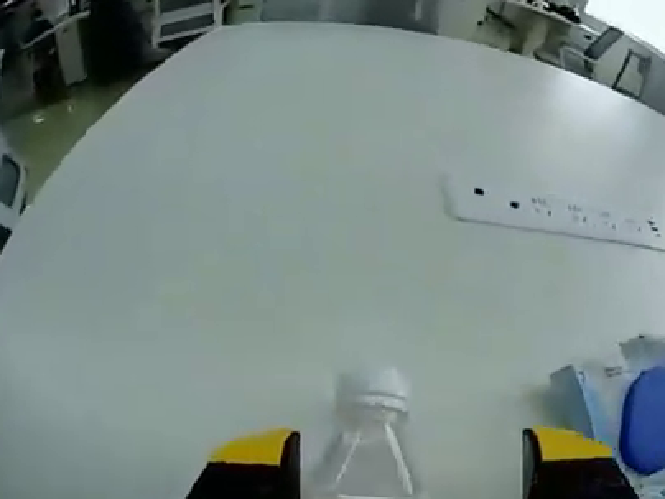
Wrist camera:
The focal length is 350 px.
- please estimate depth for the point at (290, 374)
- Depth: 18.0 centimeters.
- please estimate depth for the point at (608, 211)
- Depth: 27.7 centimeters.
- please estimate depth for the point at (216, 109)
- Depth: 37.2 centimeters.
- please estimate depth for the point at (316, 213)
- Depth: 25.8 centimeters.
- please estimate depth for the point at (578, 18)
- Depth: 200.6 centimeters.
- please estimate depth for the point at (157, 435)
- Depth: 15.4 centimeters.
